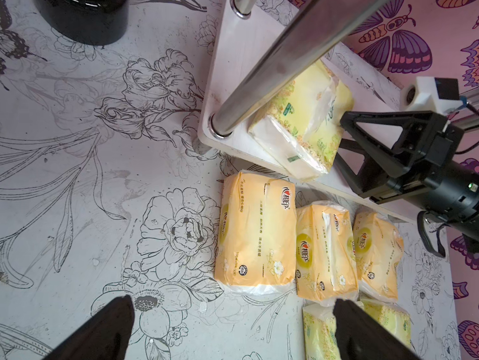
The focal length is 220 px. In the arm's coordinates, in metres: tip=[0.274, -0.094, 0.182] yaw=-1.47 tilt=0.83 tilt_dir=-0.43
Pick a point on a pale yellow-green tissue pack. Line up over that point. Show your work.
Pale yellow-green tissue pack: at (296, 130)
Where the gripper would land: (160, 267)
Offset right in the picture ~ 0.105 m
Offset up in the picture ~ 0.132 m
Picture right, in the arm's axes = (cos(yaw), sin(yaw)) = (cos(-1.47), sin(-1.47)) = (0.101, -0.995)
Picture up, in the arm's axes = (-sin(yaw), cos(yaw)) = (0.995, 0.101)
Move = offset right * picture right + offset up * picture up = 0.105 * (0.101, -0.995) + 0.132 * (0.995, 0.101) = (0.142, -0.091) m
Target = tip + move = (0.274, -0.094) + (0.142, -0.091) = (0.416, -0.185) m
Distance to move = sqrt(0.142**2 + (-0.091)**2) = 0.169 m
Lined up to begin with (within 0.02 m)? 0.169 >= 0.02, so no
